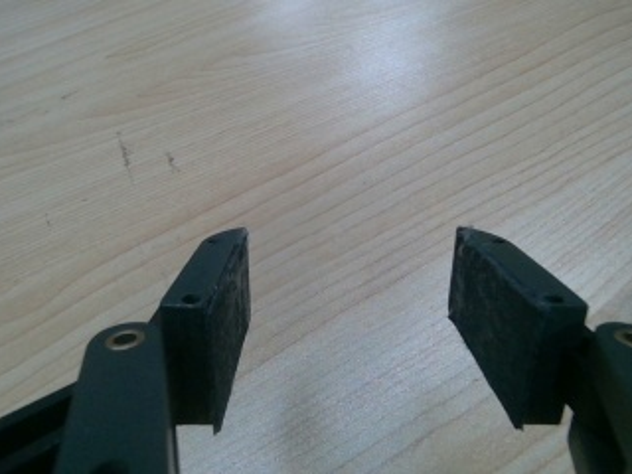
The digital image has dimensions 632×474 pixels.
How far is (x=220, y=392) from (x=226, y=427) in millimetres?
70

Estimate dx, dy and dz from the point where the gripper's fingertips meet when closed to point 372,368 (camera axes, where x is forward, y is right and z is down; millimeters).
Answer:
(31, 12, 37)

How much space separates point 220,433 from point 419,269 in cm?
9.1

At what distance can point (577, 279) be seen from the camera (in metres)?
0.15

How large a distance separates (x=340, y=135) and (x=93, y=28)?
213 mm

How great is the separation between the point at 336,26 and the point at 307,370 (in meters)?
0.21

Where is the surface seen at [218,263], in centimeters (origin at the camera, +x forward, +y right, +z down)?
(8.6, -2.0, 0.5)

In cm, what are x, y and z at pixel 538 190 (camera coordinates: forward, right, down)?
(18.0, 9.2, -1.9)

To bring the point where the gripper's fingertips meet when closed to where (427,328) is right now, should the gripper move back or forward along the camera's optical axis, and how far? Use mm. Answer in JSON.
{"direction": "forward", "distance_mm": 37}

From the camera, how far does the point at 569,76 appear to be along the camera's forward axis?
8.58 inches

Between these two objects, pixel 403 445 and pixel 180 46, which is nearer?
pixel 403 445

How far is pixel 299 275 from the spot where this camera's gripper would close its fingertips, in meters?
0.06

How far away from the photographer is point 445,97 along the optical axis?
218mm

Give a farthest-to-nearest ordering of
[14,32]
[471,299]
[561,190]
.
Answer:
[14,32] → [561,190] → [471,299]

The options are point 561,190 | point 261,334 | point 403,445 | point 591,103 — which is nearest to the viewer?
point 403,445

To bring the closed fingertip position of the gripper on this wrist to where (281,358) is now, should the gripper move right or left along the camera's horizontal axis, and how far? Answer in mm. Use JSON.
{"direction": "left", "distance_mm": 19}

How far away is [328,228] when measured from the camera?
179 millimetres

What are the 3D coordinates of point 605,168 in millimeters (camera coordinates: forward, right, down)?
(182, 122, -29)

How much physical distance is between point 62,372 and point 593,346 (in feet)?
0.54

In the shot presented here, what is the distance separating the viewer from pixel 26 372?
15.5cm

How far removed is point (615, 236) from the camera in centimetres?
16.4

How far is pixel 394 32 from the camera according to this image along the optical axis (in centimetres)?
25.5

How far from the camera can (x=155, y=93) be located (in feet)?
0.80

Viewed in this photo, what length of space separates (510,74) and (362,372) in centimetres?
17.5

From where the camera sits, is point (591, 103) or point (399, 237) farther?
point (591, 103)

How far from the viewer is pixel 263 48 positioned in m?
0.26
